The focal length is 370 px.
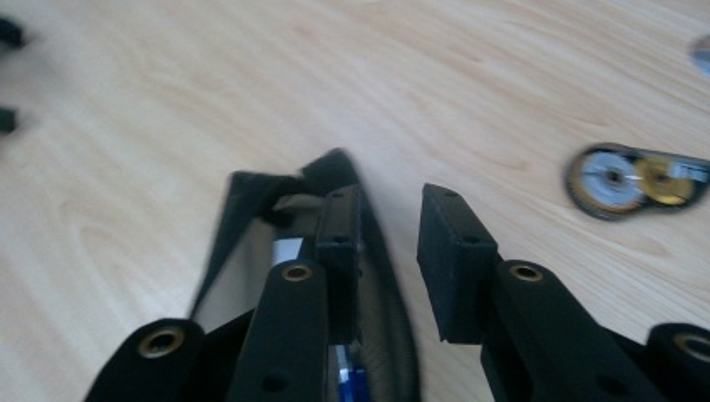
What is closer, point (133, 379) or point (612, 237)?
point (133, 379)

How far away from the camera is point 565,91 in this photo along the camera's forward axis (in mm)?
262

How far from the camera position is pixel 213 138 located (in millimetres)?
270

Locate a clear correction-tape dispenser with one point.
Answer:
(637,178)

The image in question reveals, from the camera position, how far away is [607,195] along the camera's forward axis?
216 mm

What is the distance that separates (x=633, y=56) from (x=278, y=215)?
0.935ft

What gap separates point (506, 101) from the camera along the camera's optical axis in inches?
10.33

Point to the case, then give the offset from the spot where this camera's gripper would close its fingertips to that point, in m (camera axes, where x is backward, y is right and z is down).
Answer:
(241, 218), offset (-0.056, -0.061, 0.002)

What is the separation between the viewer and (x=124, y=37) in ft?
1.053

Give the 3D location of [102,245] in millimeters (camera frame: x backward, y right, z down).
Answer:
(-242, -169, 30)

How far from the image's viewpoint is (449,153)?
0.249 m

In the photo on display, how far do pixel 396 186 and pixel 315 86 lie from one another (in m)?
0.105

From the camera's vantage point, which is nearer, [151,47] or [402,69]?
[402,69]

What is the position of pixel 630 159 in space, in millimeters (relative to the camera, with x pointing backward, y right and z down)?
(-220, 169, -25)

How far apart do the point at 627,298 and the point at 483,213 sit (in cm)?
9.1

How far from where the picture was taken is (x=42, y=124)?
0.946 feet

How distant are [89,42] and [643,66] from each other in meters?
0.454

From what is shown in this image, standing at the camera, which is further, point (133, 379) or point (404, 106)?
point (404, 106)

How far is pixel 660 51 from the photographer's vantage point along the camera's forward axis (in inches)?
10.60
